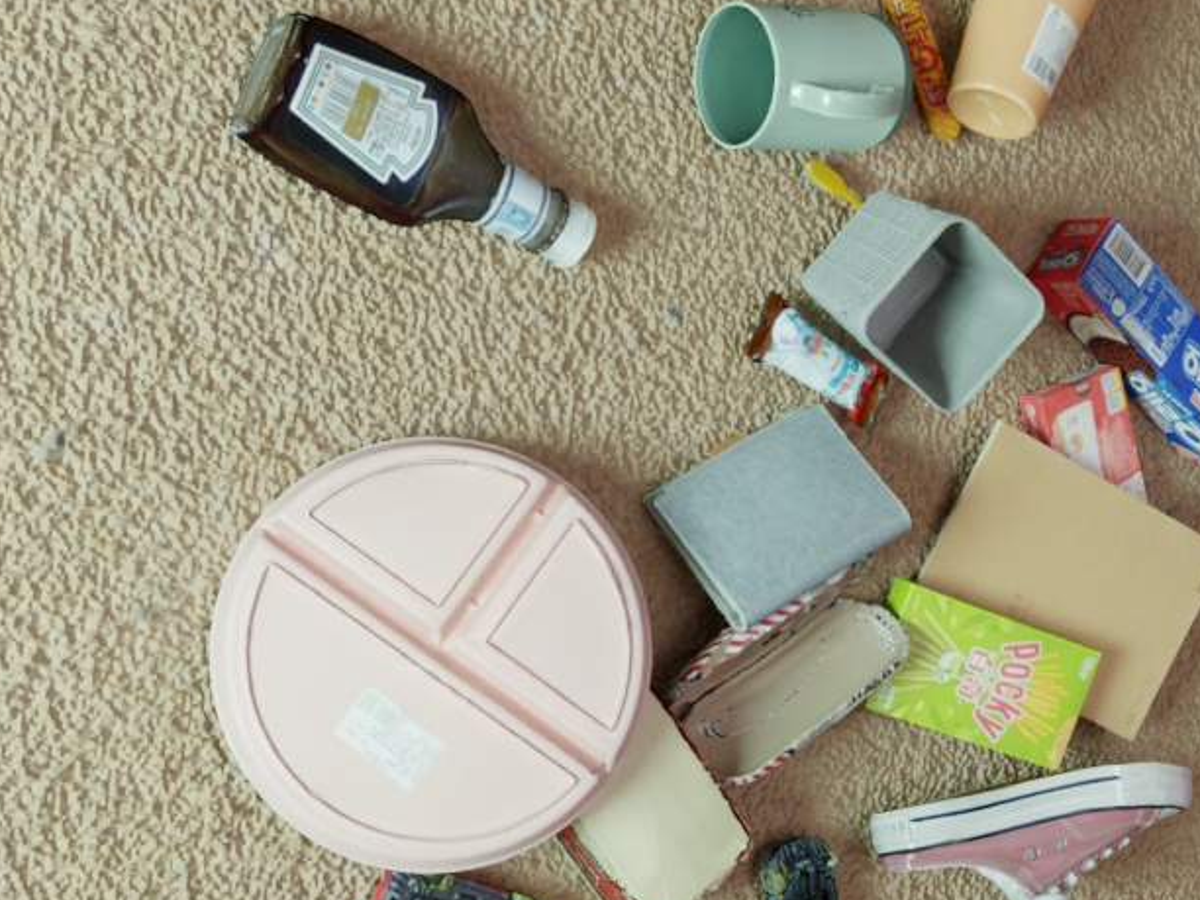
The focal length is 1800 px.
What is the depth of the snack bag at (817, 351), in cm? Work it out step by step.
Edge pixels: (759, 321), (882, 400)
True size ≈ 8.9 cm
Apparent size = √((882 − 759)² + (400 − 321)²) = 146 px
Distance = focal length × true size / apparent size = 1800 × 8.9 / 146 = 109.7 cm
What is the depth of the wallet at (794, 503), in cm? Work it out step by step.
Edge pixels: (689, 569), (865, 459)
True size ≈ 12.3 cm
Apparent size = √((865 − 689)² + (569 − 459)²) = 208 px
Distance = focal length × true size / apparent size = 1800 × 12.3 / 208 = 106.4 cm
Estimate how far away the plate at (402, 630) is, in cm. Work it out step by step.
Edge pixels: (207, 654), (653, 654)
True size ≈ 23.2 cm
Apparent size = 653 − 207 = 446 px
Distance = focal length × true size / apparent size = 1800 × 23.2 / 446 = 93.6 cm
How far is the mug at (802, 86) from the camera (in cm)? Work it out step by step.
Edge pixels: (693, 73), (912, 84)
True size ≈ 12.6 cm
Apparent size = √((912 − 693)² + (84 − 73)²) = 219 px
Distance = focal length × true size / apparent size = 1800 × 12.6 / 219 = 103.6 cm
